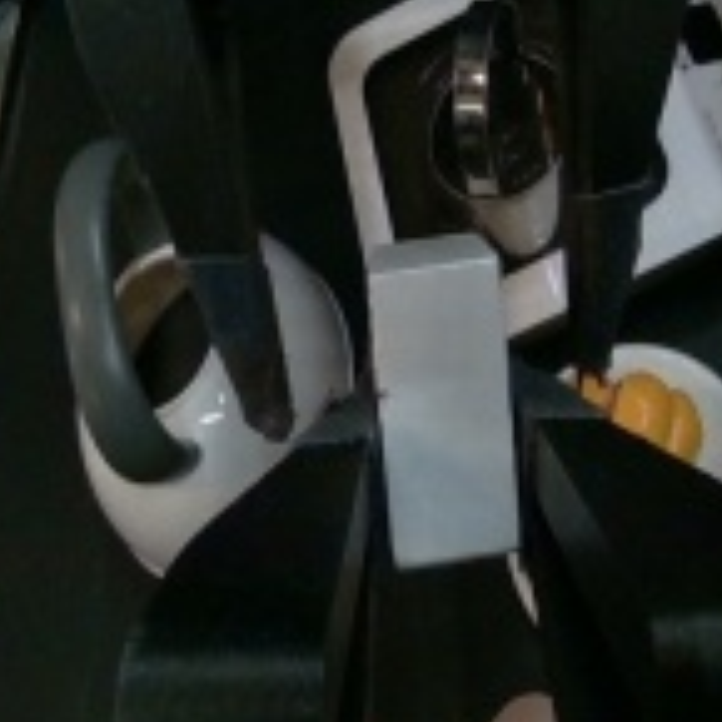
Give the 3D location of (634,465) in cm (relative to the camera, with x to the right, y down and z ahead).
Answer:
(3.5, 1.0, 9.9)

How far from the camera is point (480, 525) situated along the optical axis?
11.8 centimetres

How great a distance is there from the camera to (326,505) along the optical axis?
0.318ft

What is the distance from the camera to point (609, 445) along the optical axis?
0.341 ft

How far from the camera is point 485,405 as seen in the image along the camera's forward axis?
116 mm

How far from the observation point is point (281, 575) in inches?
3.31

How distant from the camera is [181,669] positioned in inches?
2.92

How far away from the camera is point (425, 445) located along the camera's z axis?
0.385ft

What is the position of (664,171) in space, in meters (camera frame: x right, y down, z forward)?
(0.143, -0.067, 0.358)

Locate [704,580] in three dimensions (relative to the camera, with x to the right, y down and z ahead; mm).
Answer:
(34, 16, 76)

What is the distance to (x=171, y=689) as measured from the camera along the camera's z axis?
0.073 meters

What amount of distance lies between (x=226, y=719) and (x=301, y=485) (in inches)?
1.24

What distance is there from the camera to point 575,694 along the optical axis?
109 mm
